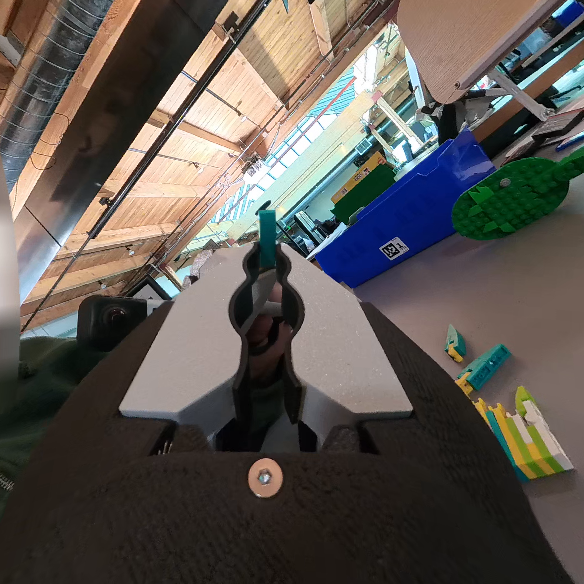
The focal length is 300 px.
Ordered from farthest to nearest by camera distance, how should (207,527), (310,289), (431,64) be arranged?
(431,64) → (310,289) → (207,527)

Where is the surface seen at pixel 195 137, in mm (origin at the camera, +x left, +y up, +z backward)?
(1514, 2401, -4345)

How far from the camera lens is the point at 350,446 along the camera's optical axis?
0.200 feet

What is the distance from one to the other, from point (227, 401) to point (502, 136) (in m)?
0.878

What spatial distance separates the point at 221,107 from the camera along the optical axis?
465.7 centimetres

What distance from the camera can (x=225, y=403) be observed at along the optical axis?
71 mm

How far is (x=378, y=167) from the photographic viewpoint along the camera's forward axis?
1201 millimetres

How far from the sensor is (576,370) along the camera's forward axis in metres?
0.161

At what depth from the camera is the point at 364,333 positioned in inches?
3.42

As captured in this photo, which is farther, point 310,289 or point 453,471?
point 310,289

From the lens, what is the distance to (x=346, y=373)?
7.5 centimetres

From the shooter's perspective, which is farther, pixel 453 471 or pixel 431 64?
pixel 431 64

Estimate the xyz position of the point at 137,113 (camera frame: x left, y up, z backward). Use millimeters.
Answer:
(1207, 1393, -2134)

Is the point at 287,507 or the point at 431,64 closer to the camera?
the point at 287,507

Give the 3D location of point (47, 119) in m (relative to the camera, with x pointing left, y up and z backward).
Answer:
(1.702, 1.202, -1.848)

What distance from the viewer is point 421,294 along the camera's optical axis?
362mm

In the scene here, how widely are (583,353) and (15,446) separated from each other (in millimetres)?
387

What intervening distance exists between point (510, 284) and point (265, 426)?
289 mm

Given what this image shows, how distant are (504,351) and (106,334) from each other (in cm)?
27.5

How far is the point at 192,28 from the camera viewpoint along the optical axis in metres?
1.890

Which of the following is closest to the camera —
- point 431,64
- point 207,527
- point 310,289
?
point 207,527

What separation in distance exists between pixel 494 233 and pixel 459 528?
35.5 centimetres

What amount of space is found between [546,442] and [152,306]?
10.64 inches
